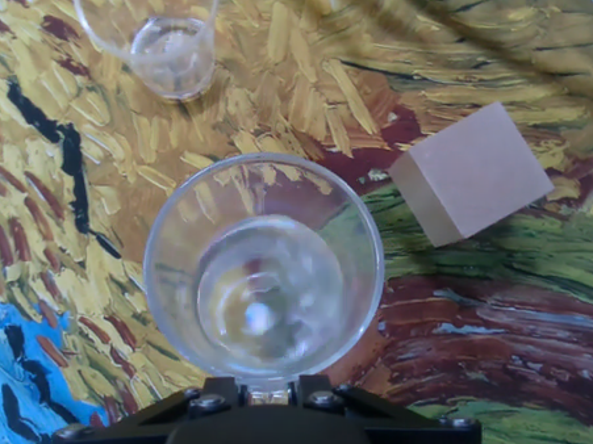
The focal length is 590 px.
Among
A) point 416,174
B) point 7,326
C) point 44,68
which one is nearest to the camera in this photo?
point 416,174

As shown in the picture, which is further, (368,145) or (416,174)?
(368,145)

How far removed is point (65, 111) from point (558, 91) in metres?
0.324

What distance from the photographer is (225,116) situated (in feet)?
1.283

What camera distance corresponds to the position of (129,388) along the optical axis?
1.201 feet

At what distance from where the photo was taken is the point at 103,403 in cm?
36.4

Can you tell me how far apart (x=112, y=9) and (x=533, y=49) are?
0.930ft

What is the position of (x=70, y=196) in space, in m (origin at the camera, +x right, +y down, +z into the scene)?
(-0.146, -0.017, 0.380)

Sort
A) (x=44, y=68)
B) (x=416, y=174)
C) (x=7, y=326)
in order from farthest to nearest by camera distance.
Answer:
(x=44, y=68)
(x=7, y=326)
(x=416, y=174)

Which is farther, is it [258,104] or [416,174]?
[258,104]

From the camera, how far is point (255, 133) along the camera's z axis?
0.388 m

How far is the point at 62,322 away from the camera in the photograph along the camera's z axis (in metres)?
0.370

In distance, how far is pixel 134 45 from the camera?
39.0 centimetres

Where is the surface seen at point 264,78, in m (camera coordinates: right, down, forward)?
(-0.021, -0.096, 0.396)

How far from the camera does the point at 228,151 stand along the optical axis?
15.26 inches

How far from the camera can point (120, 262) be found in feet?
1.233

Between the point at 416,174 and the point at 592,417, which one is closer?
the point at 416,174

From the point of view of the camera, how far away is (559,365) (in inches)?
14.95

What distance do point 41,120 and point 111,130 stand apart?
4.6cm

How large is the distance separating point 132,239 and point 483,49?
0.262 metres

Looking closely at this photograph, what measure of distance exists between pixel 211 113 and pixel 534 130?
0.696 ft

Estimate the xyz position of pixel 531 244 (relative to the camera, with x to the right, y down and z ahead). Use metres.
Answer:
(0.151, 0.015, 0.388)

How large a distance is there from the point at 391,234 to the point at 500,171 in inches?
3.18
